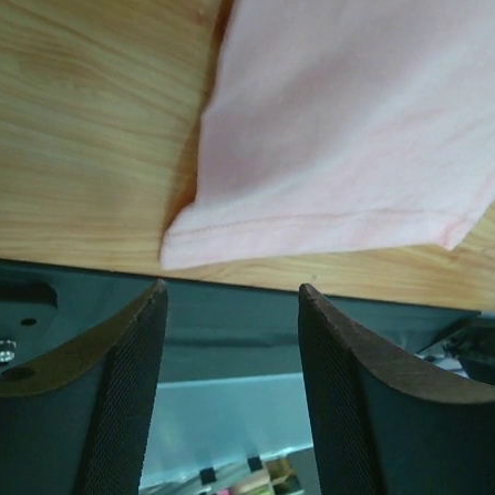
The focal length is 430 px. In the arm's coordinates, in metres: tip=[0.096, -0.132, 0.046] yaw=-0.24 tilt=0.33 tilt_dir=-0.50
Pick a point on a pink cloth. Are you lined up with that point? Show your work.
Pink cloth: at (388, 95)
Going straight down, the gripper lands at: (201, 206)
Gap right in the picture ~ 0.071 m
Gap up in the picture ~ 0.038 m
Picture right, in the arm's axes = (cos(yaw), sin(yaw)) = (cos(-0.24), sin(-0.24)) = (0.971, -0.238)
Picture up, in the arm's axes = (-sin(yaw), cos(yaw)) = (0.238, 0.971)
Move = gap right * picture right + gap up * picture up = 0.071 * (0.971, -0.238) + 0.038 * (0.238, 0.971) = (0.078, 0.020) m
Goal = tip + move = (0.096, -0.132) + (0.078, 0.020) = (0.174, -0.112) m
Distance to move = sqrt(0.078**2 + 0.020**2) = 0.081 m
Lined up (within 0.02 m)? 0.081 >= 0.02, so no
